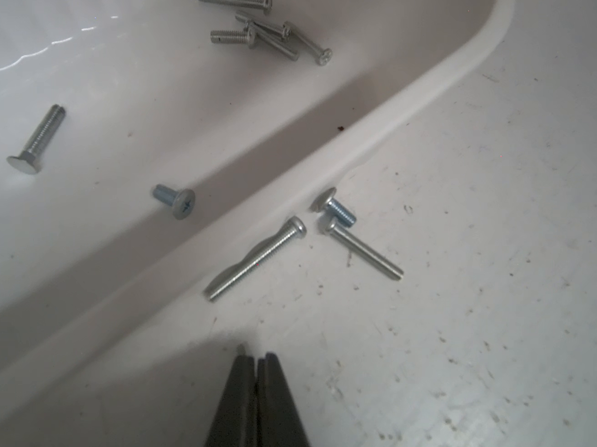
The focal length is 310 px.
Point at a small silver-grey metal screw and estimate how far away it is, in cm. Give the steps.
Position in the image: (24, 161)
Endpoints: (18, 169), (65, 115)
Apparent size = sqrt((65 - 18)**2 + (169 - 115)**2) = 72 px
Actual size ~ 3.0 cm
Distance from the camera = focal length * actual size / apparent size = 310 * 3.0 / 72 = 12.9 cm
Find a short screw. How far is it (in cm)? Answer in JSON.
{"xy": [324, 54], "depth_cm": 15.5}
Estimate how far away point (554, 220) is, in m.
0.129
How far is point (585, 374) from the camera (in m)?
0.106
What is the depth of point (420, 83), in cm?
6.9
